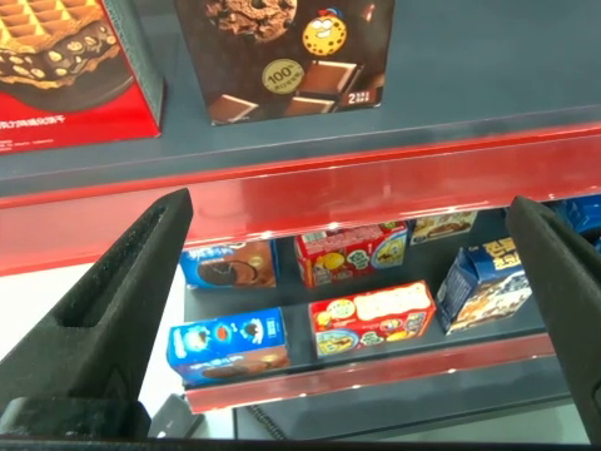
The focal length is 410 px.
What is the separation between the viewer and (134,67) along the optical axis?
0.170 meters

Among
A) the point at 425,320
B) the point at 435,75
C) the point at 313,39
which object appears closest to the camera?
the point at 313,39

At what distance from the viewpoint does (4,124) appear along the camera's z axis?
178 millimetres

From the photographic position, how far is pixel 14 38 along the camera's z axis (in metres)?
0.149

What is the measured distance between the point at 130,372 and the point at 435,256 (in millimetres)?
563

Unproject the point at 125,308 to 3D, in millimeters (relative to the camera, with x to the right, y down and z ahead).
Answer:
(-36, 17, 85)

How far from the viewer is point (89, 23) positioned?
0.148 metres

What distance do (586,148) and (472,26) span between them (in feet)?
0.334

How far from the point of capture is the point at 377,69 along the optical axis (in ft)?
0.595

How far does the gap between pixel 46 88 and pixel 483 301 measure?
1.506ft

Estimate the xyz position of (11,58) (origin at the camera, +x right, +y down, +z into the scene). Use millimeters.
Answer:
(-107, -62, 154)

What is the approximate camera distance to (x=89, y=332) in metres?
0.077

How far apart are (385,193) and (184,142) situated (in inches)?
3.84

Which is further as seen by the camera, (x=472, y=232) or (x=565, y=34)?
(x=472, y=232)

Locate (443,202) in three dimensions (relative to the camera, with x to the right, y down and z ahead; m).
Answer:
(0.073, -0.012, 0.204)

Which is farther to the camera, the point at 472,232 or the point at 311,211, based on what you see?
the point at 472,232

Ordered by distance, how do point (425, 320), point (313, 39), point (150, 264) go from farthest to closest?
point (425, 320) > point (313, 39) > point (150, 264)

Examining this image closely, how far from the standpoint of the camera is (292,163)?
186 millimetres

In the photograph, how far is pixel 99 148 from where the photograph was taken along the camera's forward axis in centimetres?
19.2

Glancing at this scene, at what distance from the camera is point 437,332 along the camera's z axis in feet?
1.738

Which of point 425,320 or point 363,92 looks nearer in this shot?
point 363,92

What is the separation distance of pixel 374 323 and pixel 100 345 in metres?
0.428

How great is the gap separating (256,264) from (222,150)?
371mm
